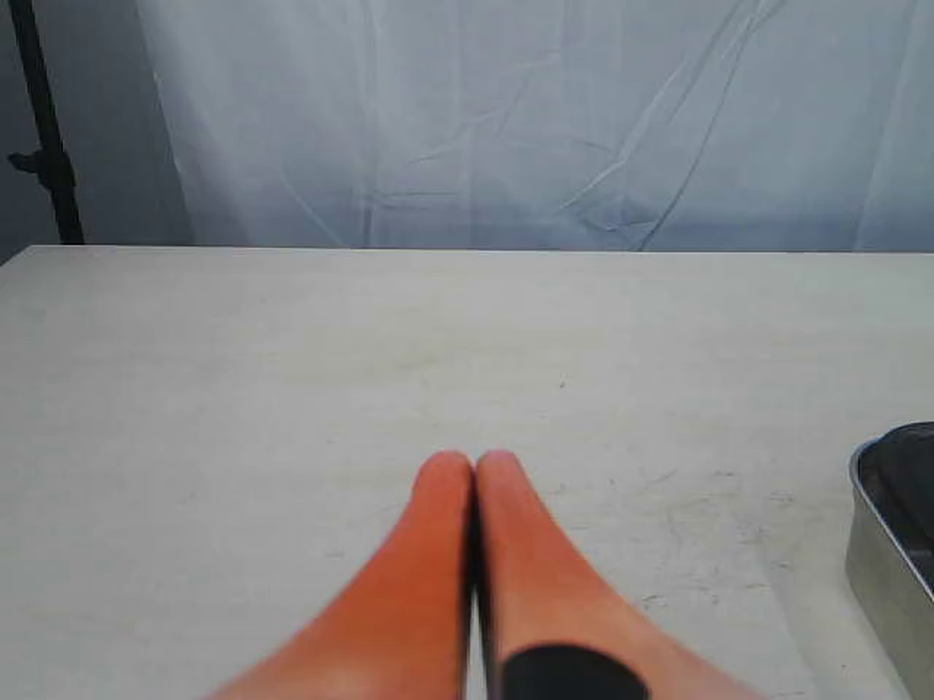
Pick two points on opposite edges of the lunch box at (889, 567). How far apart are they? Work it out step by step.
Actual size ≈ 9.9 cm
Edge pixels: (889, 432), (889, 656)
Apparent size = 656 - 432 = 224 px
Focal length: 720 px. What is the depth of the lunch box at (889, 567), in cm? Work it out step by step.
Distance from the camera = focal length · actual size / apparent size = 720 · 9.9 / 224 = 31.8 cm
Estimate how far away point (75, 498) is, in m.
0.398
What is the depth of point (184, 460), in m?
0.425
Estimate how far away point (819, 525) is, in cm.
38.0
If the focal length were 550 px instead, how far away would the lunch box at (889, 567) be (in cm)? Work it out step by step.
Distance from the camera = focal length · actual size / apparent size = 550 · 9.9 / 224 = 24.3 cm
